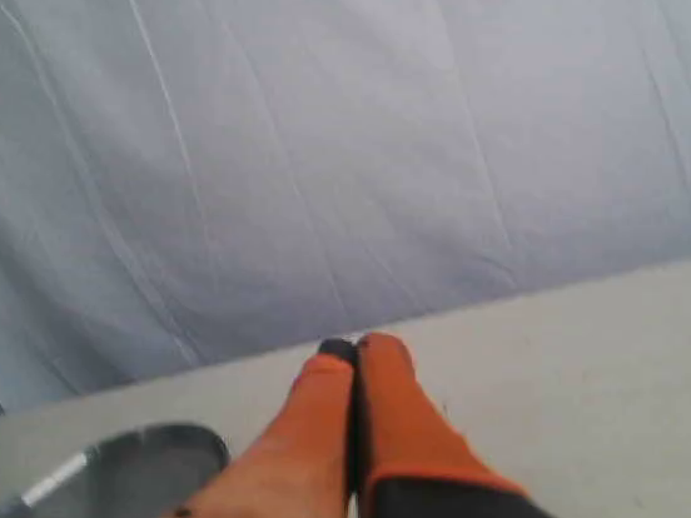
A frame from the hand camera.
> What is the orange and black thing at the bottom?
Gripper fingers
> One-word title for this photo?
Tabletop
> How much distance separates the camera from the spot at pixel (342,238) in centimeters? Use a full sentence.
The z-distance from the camera to the spot at pixel (342,238) is 81.1 centimeters.
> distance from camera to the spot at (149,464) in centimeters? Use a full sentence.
Seen from the camera, the spot at (149,464) lies at a depth of 63.6 centimeters.
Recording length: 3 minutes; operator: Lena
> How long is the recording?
3 minutes
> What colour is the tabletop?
The tabletop is pale beige.
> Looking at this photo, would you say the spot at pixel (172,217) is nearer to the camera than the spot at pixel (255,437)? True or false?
False.
